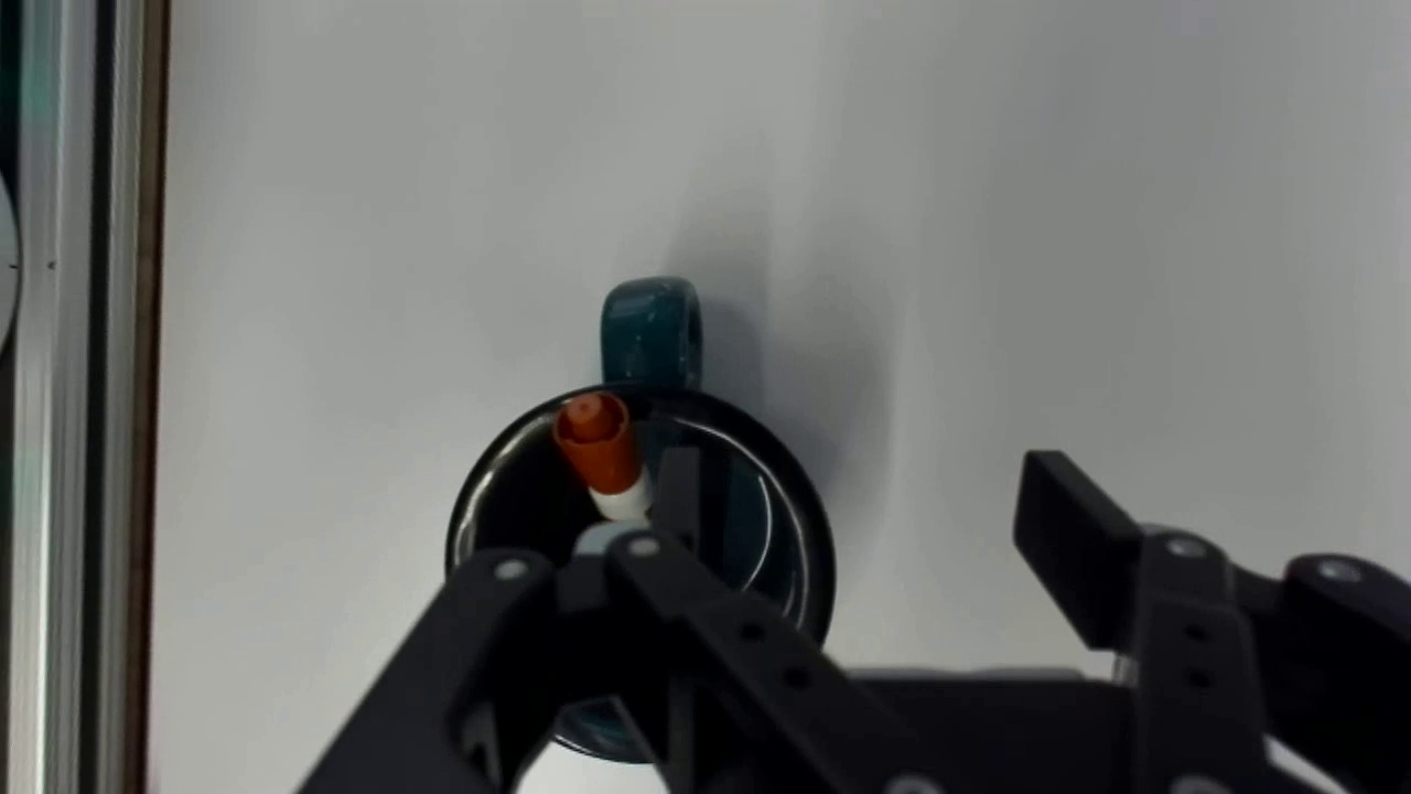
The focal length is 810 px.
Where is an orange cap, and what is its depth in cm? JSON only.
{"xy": [595, 437], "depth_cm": 19.9}
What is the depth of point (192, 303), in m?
0.315
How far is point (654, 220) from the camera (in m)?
0.307
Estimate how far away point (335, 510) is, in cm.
31.7
